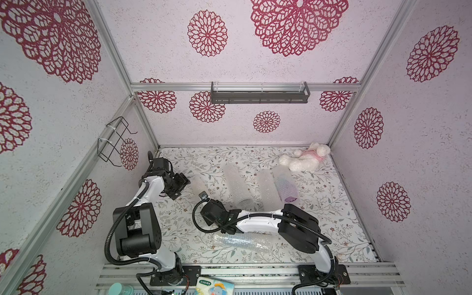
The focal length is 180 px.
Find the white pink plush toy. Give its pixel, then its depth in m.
(305, 161), 1.010 m
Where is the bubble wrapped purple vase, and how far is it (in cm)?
(286, 186), 93.0 cm
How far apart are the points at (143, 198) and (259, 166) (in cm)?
74.4
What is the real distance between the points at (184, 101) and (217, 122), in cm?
22.6
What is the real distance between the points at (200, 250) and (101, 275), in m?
0.419
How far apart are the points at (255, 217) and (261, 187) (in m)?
0.393
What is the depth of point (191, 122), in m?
1.138
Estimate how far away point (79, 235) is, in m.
0.659
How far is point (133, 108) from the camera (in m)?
1.019
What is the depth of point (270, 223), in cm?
54.0
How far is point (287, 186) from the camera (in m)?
0.929
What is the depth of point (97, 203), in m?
0.750
